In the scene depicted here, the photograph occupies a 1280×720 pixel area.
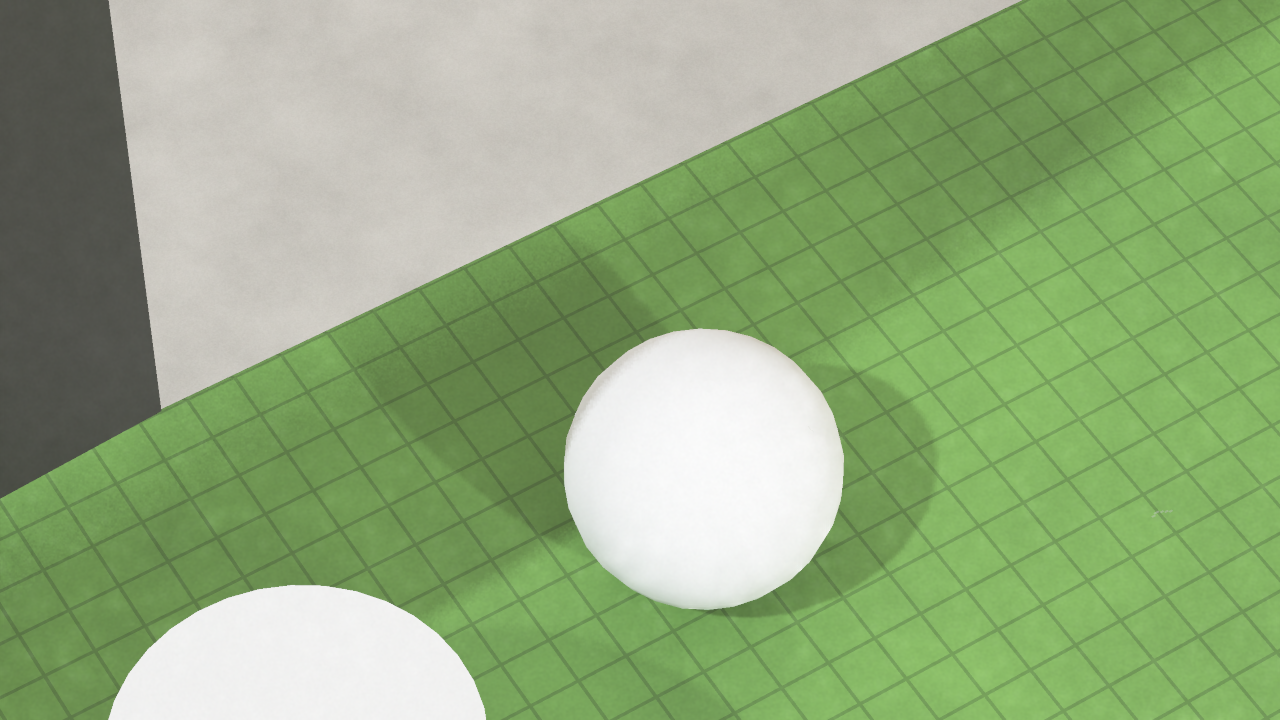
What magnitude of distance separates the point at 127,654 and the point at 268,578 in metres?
0.028

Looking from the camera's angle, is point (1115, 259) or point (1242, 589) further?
point (1115, 259)

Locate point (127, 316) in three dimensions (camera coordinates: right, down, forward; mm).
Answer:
(-71, -6, 527)

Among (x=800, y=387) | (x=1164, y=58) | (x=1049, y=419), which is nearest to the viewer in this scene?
(x=800, y=387)

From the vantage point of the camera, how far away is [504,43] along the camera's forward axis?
165.3cm

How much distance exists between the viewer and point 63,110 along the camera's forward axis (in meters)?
0.487

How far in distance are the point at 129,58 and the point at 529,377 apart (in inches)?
38.58

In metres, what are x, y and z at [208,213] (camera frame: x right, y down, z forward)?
(-0.180, -0.061, 1.594)

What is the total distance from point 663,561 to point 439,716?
0.336 m

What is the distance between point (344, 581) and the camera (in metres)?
0.665

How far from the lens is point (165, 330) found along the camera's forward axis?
155.7 cm

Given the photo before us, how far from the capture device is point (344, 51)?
5.408 ft

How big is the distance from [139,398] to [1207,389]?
23.1 centimetres

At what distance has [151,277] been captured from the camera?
1573mm

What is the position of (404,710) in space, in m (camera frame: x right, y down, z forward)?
(-0.018, 0.027, 0.301)

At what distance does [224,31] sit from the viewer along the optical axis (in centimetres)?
165.3

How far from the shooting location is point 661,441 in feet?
2.067

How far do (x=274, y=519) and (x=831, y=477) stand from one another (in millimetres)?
102

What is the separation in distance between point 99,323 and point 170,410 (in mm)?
163

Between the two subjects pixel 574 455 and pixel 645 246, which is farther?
pixel 645 246

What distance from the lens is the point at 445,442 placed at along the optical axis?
2.243 ft

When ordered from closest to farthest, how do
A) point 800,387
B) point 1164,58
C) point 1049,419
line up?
point 800,387
point 1049,419
point 1164,58

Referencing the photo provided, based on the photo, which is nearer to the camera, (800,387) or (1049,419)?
(800,387)
